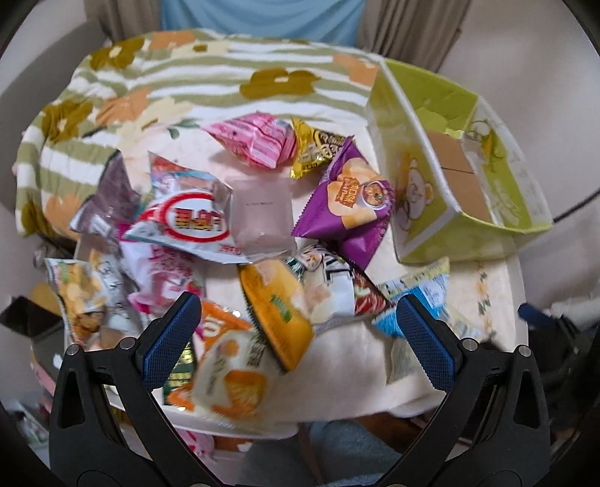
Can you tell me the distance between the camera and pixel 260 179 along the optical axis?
261mm

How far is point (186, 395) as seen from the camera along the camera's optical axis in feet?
0.473

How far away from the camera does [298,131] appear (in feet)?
0.859

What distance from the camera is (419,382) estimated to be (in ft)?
0.649

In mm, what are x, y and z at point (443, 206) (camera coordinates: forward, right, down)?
(173, 125, -20)

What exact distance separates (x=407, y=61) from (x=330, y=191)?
4.621ft

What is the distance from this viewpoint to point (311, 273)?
17.5cm

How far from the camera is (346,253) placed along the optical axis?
0.730 ft

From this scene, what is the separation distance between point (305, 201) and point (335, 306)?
0.145m

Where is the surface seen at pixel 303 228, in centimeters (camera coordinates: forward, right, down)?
(20.0, 0.3, -0.1)

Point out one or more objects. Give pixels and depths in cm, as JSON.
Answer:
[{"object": "red-ringed white packet", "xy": [188, 221], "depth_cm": 16.7}, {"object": "pink packet", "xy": [259, 141], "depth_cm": 24.6}, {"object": "orange packet", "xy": [278, 307], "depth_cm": 16.8}, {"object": "purple chip bag", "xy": [349, 202], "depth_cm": 20.3}, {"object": "floral cloth", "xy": [210, 75], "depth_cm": 65.1}]

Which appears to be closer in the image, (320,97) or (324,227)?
(324,227)

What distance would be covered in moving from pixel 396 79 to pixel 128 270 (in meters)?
0.458

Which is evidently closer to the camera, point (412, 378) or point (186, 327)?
point (186, 327)

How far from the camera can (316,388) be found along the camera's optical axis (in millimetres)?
192

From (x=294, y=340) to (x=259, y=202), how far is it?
0.142 meters

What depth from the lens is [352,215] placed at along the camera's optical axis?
20.0 cm

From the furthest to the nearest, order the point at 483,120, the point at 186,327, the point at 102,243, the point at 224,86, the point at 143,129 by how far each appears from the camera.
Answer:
the point at 224,86 > the point at 143,129 > the point at 483,120 > the point at 102,243 > the point at 186,327
